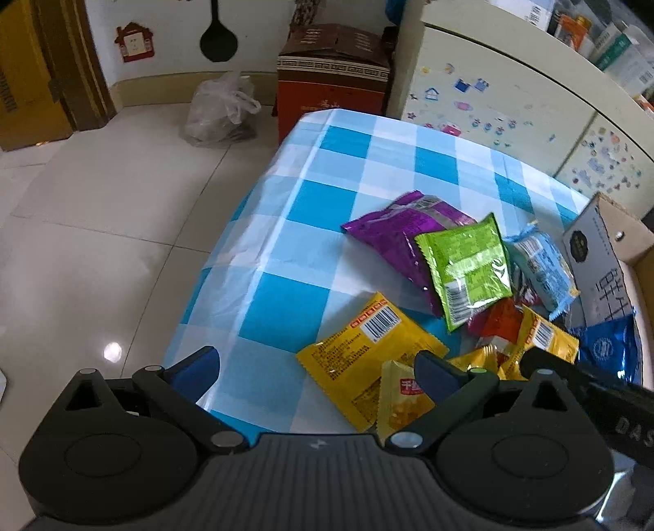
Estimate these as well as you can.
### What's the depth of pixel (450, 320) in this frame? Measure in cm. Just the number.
19.6

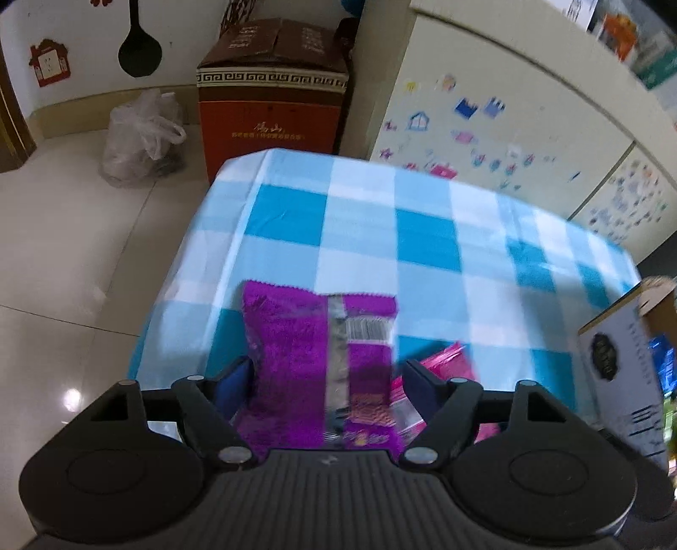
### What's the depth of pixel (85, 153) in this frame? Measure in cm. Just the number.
58.7

